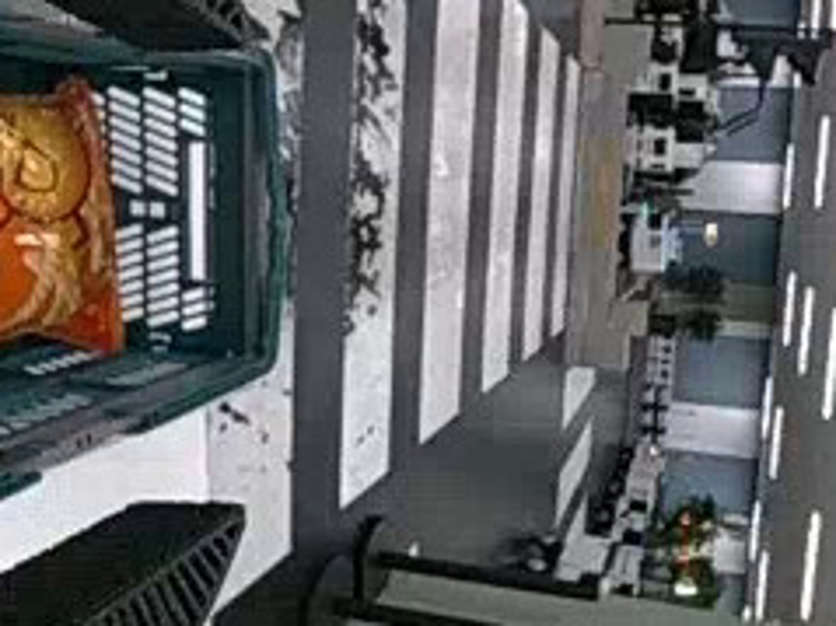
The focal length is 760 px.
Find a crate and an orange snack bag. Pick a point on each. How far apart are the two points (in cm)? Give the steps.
Crate: pixel (22, 403), depth ≈ 38.4 cm
Orange snack bag: pixel (8, 197), depth ≈ 39.2 cm
Offset across the image ≈ 10.7 cm
Depth offset = 39.2 − 38.4 = 0.8 cm
Distance = √(offset across the image² + depth offset²) = √(10.7² + 0.8²) = 10.7 cm
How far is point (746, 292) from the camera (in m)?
15.218
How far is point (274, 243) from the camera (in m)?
0.489
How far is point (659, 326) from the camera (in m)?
15.415
